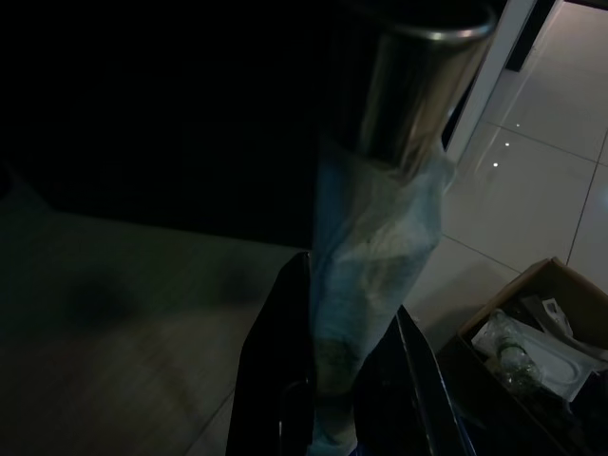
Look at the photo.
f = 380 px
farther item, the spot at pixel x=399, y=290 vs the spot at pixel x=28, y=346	The spot at pixel x=28, y=346.
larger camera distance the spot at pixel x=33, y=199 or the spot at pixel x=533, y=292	The spot at pixel x=33, y=199.
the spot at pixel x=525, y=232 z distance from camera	0.935 m.
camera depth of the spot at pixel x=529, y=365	0.629 m.
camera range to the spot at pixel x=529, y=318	0.718 m.
